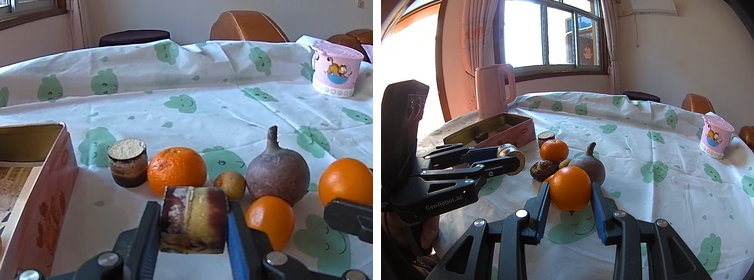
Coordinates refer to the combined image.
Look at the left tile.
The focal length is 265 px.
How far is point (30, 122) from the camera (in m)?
0.310
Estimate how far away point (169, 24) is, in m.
2.359
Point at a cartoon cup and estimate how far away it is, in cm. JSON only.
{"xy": [337, 73], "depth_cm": 41.0}
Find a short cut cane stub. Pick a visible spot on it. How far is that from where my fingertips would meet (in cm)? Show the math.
Where the fingertips would meet: pixel (192, 211), depth: about 13.1 cm
Short cut cane stub: pixel (128, 162), depth: about 20.9 cm
Forward = object depth - fingertip depth = 20.9 - 13.1 = 7.8 cm
Right of the fingertips: about -5.2 cm
Down from the fingertips: about -1.8 cm
Straight-line distance = sqrt(forward^2 + right^2 + down^2) = sqrt(7.8^2 + (-5.2)^2 + (-1.8)^2) = 9.5 cm
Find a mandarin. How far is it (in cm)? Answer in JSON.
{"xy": [177, 171], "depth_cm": 19.2}
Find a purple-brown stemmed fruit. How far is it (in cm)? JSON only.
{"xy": [278, 175], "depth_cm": 17.6}
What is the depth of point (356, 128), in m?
0.327
